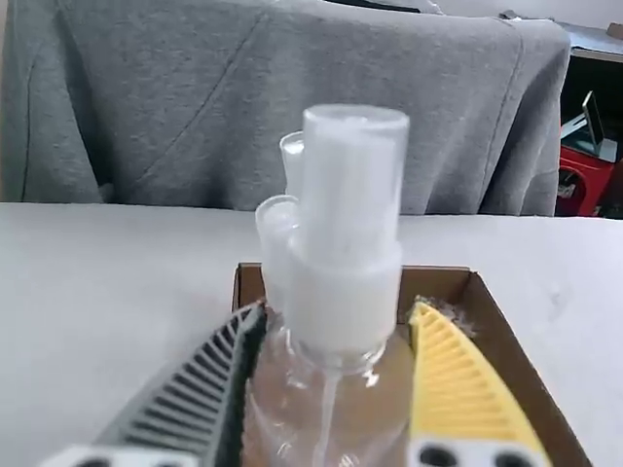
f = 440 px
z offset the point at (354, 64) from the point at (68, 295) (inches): 2.5
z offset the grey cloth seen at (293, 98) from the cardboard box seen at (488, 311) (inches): 4.3
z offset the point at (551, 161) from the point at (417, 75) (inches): 3.3
